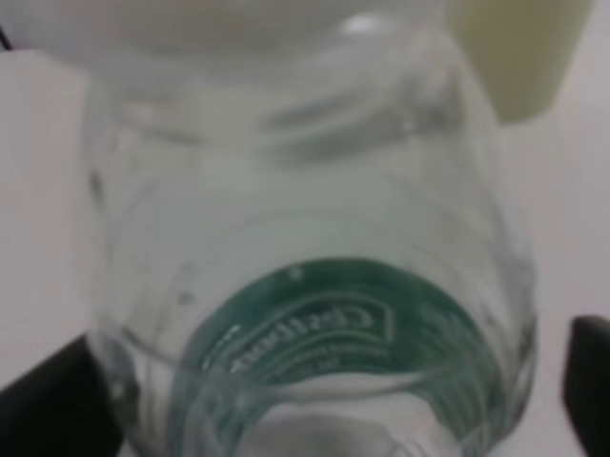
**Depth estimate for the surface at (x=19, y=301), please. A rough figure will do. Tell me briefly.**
19 centimetres from the camera.

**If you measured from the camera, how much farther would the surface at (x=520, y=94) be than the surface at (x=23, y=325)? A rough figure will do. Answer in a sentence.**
My estimate is 9 centimetres.

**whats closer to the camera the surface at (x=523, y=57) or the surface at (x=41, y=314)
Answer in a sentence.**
It's the surface at (x=41, y=314).

